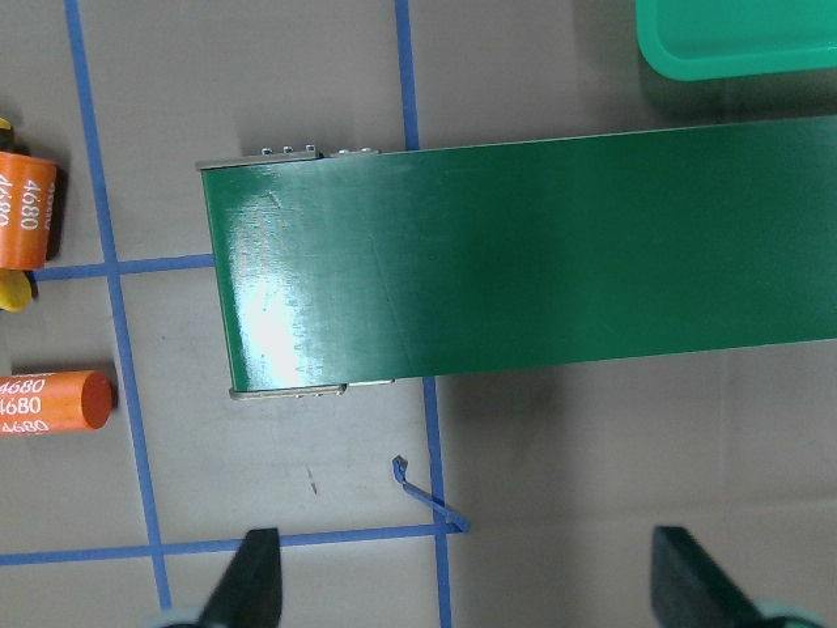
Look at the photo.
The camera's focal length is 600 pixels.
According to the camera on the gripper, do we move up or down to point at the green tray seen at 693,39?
Up
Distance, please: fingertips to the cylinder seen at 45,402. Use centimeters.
40.7 centimetres
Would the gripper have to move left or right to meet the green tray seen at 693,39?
Right
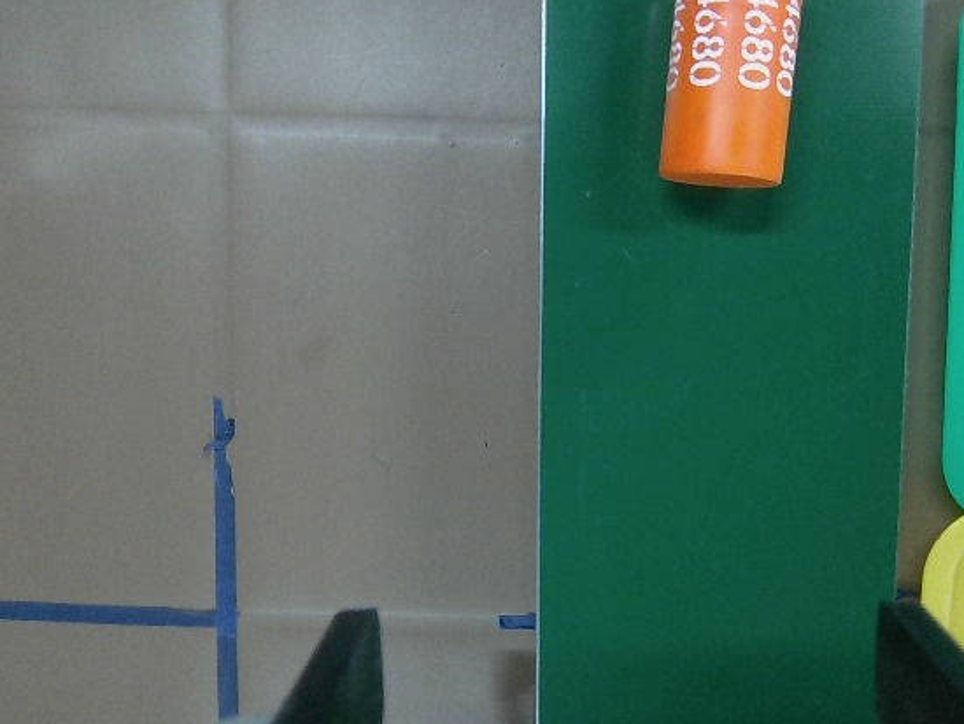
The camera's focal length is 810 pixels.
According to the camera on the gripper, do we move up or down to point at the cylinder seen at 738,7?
Up
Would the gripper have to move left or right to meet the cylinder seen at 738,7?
Right
